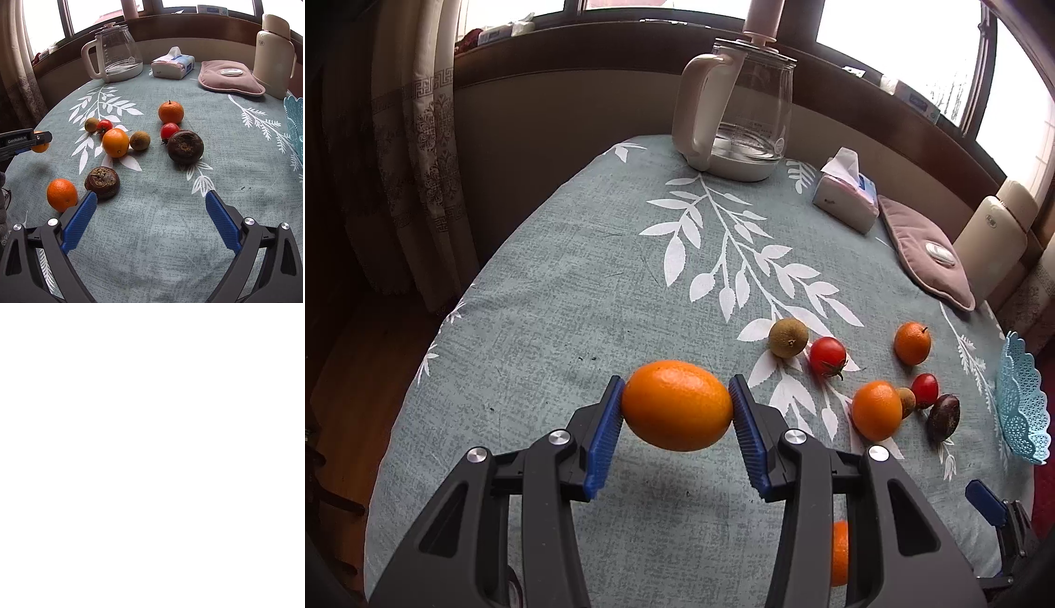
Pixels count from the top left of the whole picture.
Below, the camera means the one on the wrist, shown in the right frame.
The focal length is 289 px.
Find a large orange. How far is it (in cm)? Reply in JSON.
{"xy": [678, 404], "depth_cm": 9.6}
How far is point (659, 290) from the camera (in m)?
0.198
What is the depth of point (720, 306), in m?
0.201
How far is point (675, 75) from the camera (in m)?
0.411
